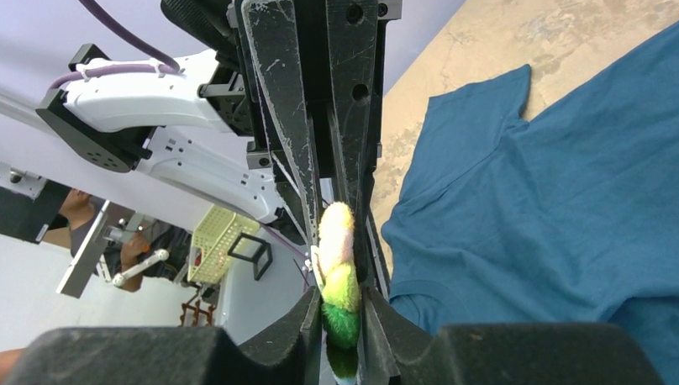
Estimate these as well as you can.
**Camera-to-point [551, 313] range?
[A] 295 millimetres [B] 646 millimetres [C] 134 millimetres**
[A]

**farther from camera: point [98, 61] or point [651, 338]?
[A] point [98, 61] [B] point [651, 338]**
[A]

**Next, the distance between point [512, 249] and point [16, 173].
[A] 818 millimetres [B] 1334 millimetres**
[B]

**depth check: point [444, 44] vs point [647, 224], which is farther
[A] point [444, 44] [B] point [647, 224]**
[A]

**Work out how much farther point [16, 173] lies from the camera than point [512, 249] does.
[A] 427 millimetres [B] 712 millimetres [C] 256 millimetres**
[B]

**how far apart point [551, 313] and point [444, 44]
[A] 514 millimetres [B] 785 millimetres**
[A]

